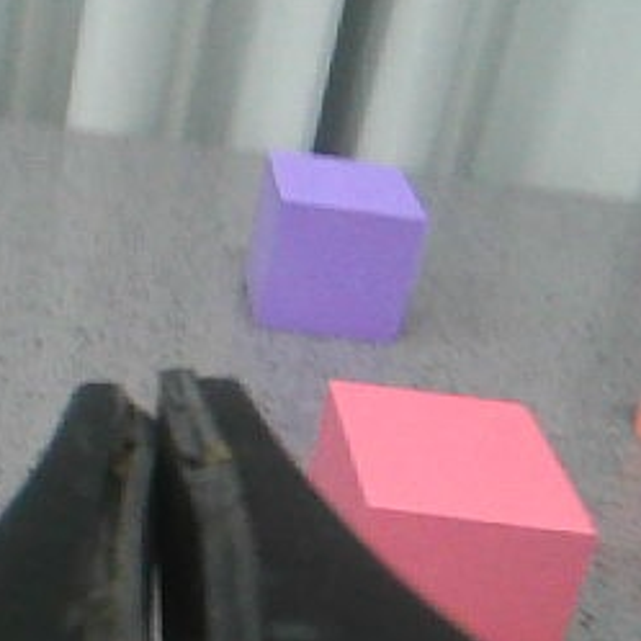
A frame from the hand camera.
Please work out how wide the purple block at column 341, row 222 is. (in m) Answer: 0.070 m
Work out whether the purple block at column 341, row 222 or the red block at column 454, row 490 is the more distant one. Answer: The purple block
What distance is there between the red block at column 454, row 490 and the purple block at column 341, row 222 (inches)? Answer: 7.5 in
